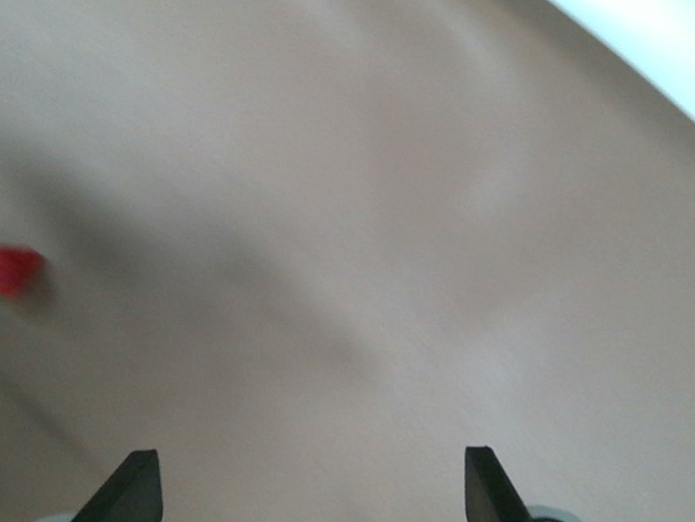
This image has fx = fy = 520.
The distance between the lens and the small red strawberry near (2, 271) is 305 mm.
To bring the tool in line with the small red strawberry near (2, 271), nudge it left.
